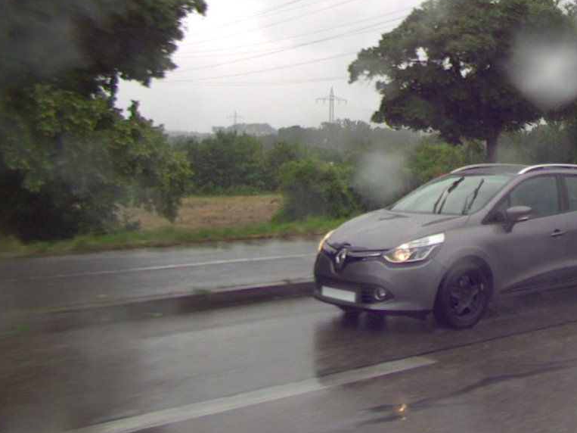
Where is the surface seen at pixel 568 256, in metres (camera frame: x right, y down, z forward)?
(2.85, 0.41, 7.36)

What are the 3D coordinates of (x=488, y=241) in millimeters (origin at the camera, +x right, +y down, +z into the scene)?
(1831, 236, 6729)

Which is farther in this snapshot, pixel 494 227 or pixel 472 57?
pixel 472 57

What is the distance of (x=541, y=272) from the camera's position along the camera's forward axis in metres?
7.17

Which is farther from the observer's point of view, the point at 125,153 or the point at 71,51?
the point at 125,153

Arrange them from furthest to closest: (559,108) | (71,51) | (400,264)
(559,108), (71,51), (400,264)

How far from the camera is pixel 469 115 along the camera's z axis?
15.1 meters

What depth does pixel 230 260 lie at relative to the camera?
9972 millimetres

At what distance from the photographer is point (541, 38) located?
13.0m

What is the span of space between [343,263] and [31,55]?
17.9 ft

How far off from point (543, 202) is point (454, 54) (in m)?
7.21

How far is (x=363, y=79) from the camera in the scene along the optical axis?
15532 millimetres

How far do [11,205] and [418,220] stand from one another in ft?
93.2

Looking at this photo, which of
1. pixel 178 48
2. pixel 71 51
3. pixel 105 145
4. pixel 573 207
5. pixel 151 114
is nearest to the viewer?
pixel 573 207

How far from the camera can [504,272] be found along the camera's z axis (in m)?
6.99

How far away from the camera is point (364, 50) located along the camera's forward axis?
15.2 m

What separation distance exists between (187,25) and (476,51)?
17.0ft

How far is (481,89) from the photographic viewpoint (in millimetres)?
14024

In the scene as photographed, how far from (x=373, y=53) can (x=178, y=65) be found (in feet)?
15.6

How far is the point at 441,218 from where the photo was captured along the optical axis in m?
6.87

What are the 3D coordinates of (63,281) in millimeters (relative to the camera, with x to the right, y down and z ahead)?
(-2313, 650, 8660)

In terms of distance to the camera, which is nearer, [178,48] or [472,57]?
[178,48]

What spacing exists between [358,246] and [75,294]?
2.88 m
